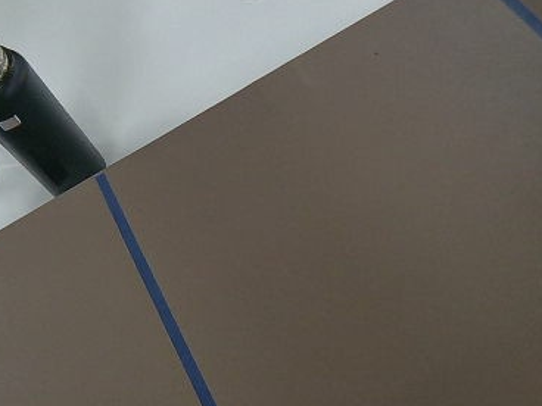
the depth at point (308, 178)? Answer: 593 millimeters
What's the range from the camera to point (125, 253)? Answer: 596 millimeters
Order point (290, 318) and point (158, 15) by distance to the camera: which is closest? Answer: point (290, 318)
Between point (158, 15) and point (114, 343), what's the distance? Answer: 474 millimeters
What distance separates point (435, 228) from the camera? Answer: 547 millimeters
